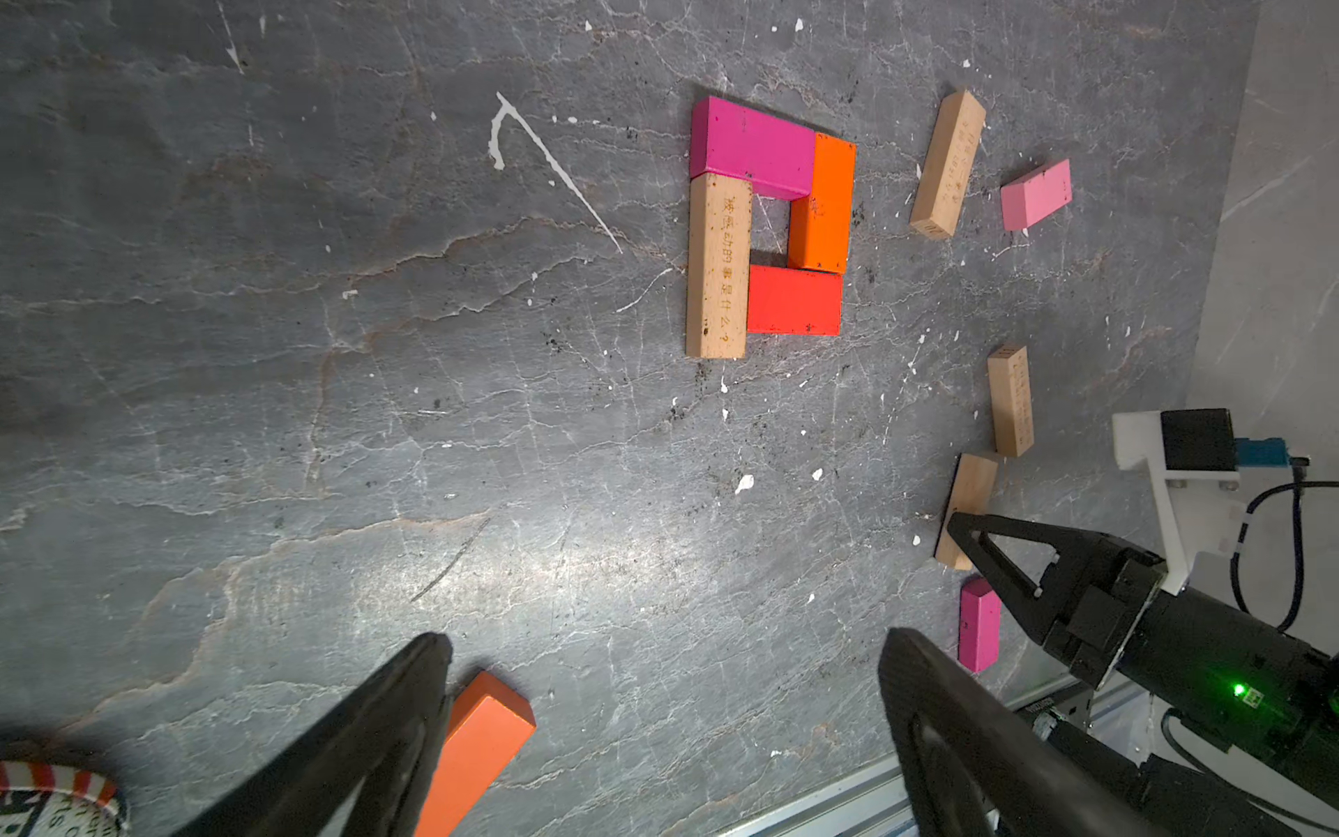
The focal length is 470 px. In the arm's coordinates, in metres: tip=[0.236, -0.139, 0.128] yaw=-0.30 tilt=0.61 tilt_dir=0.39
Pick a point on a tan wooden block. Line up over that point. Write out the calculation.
Tan wooden block: pixel (968, 507)
Spot straight below the gripper: (537, 503)
Error right in the picture ≈ 0.297 m
Error up in the picture ≈ -0.044 m
Picture right, in the arm's axes = (cos(yaw), sin(yaw)) = (cos(-0.30), sin(-0.30)) = (0.955, -0.296)
Picture up, in the arm's axes = (-sin(yaw), cos(yaw)) = (0.296, 0.955)
Move = error right × picture right + error up × picture up = 0.297 × (0.955, -0.296) + (-0.044) × (0.296, 0.955) = (0.271, -0.130) m
Goal = tip + move = (0.236, -0.139) + (0.271, -0.130) = (0.507, -0.269) m
Distance to move = √(0.271² + (-0.130)²) = 0.301 m
Already lined up (within 0.02 m)? 0.301 ≥ 0.02, so no
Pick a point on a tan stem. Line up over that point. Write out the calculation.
Tan stem: pixel (715, 268)
Spot straight below the gripper: (537, 503)
Error right in the picture ≈ 0.077 m
Error up in the picture ≈ 0.094 m
Picture right, in the arm's axes = (cos(yaw), sin(yaw)) = (cos(-0.30), sin(-0.30)) = (0.955, -0.296)
Picture up, in the arm's axes = (-sin(yaw), cos(yaw)) = (0.296, 0.955)
Move = error right × picture right + error up × picture up = 0.077 × (0.955, -0.296) + 0.094 × (0.296, 0.955) = (0.101, 0.067) m
Goal = tip + move = (0.236, -0.139) + (0.101, 0.067) = (0.337, -0.072) m
Distance to move = √(0.101² + 0.067²) = 0.121 m
Already lined up (within 0.02 m)? 0.121 ≥ 0.02, so no
